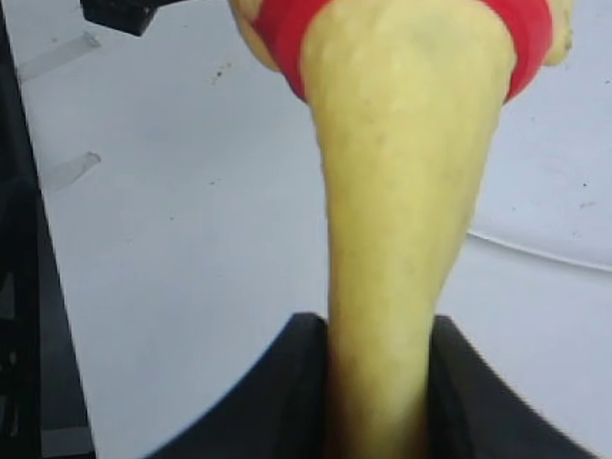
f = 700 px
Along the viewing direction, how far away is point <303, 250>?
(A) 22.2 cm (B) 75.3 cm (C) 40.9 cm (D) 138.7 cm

C

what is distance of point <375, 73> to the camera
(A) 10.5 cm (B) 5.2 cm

A

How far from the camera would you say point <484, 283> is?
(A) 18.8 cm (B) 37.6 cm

B

